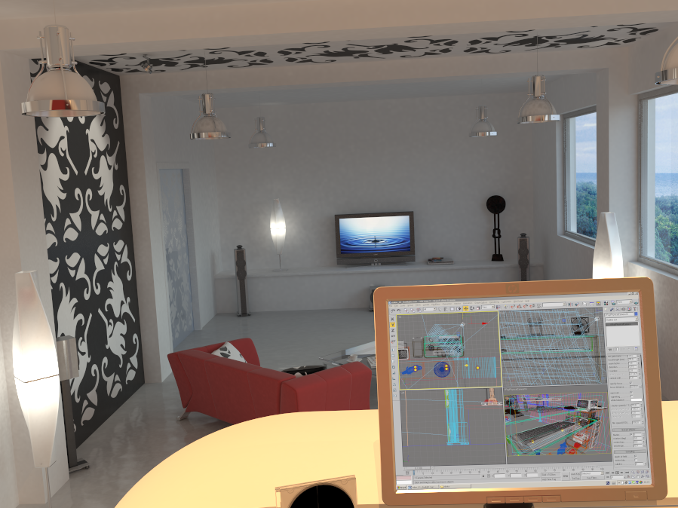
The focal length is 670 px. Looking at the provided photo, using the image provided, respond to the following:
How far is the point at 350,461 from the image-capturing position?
4.86 ft

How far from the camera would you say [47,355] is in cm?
458

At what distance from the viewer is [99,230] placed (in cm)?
665

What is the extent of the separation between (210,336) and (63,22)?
19.7ft

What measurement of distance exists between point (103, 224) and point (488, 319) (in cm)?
626

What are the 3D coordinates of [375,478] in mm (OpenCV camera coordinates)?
(77, 466, 1398)

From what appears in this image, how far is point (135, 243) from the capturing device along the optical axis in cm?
759

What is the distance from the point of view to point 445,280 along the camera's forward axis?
11.2 m

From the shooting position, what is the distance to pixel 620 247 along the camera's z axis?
6.96m

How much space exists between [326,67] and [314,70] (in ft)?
0.44

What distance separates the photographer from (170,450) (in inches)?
231

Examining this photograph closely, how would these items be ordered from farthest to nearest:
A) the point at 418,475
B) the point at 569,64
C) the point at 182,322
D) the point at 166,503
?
the point at 182,322, the point at 569,64, the point at 166,503, the point at 418,475

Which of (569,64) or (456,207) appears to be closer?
(569,64)

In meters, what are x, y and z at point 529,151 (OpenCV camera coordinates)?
(3.28, -1.76, 11.45)

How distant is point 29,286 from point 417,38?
3831mm

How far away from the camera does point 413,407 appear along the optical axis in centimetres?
111

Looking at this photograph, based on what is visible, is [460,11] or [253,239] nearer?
[460,11]

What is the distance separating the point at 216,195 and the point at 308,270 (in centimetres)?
213

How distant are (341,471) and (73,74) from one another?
8.25 ft

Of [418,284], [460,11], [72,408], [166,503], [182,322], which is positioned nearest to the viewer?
[166,503]

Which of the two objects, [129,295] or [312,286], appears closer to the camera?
[129,295]

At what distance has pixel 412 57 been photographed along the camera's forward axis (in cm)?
706

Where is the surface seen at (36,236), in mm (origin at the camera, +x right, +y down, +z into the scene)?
(-2269, -133, 5017)
